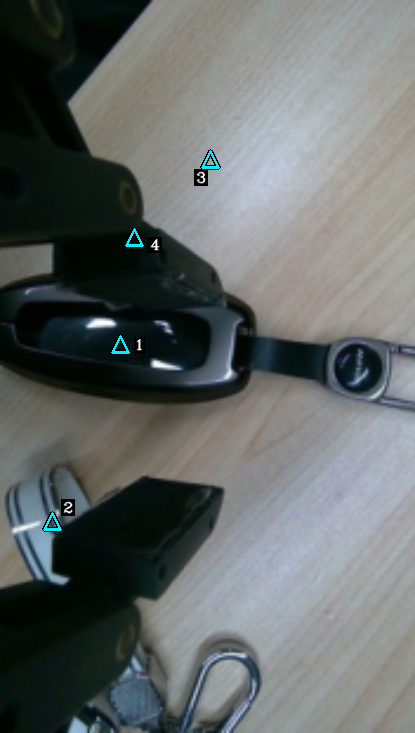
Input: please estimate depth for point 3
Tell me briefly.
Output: Point 3 sits 5.2 inches from the camera.
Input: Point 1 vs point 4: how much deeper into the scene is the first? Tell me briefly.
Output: The front-to-back separation from point 4 back to point 1 is 1.8 inches.
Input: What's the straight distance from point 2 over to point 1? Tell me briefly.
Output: Measured point to point, point 2 and point 1 are 2.3 inches apart.
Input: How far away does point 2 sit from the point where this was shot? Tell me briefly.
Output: The z-distance from the camera to point 2 is 4.5 inches.
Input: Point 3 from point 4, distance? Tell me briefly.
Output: The Euclidean distance from point 3 to point 4 measures 3.2 inches.
